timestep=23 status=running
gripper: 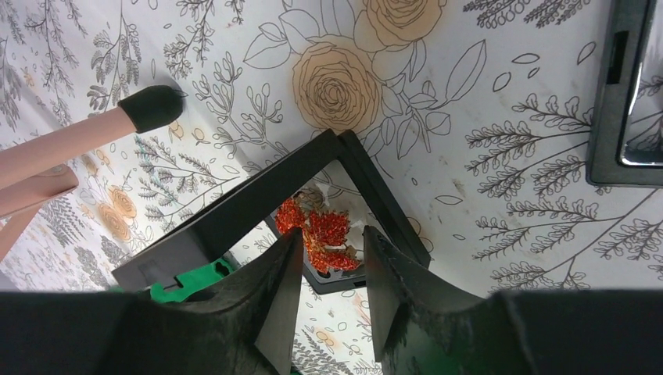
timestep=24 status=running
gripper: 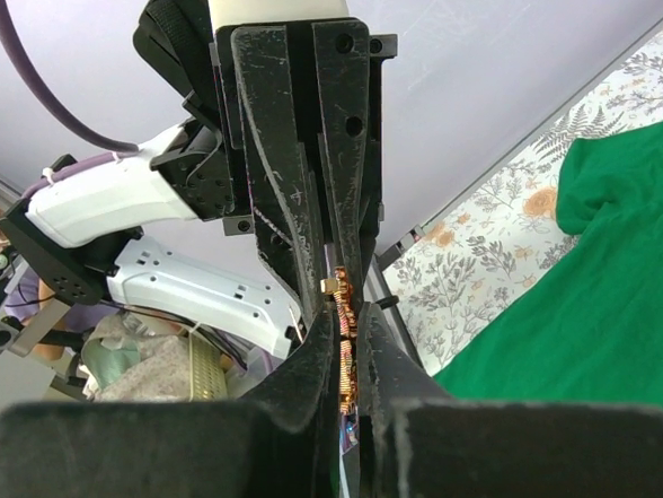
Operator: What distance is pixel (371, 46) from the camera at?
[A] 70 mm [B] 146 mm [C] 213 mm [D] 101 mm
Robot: [C]
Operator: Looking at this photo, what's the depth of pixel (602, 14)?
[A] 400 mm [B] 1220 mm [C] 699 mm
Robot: [C]
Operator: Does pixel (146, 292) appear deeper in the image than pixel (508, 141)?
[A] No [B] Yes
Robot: [A]
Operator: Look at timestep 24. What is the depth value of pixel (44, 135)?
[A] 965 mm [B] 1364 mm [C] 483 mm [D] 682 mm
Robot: [D]
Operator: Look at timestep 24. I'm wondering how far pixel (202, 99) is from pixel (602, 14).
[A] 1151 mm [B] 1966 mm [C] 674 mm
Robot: [C]
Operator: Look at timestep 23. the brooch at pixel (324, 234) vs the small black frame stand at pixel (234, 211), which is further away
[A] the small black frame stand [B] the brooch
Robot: [B]
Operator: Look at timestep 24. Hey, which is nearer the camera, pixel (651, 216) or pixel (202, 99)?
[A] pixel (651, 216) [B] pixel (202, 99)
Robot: [B]
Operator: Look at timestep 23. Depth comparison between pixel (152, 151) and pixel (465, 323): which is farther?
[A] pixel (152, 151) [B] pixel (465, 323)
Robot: [A]
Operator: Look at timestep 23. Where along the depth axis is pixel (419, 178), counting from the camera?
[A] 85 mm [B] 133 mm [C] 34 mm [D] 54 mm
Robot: [B]
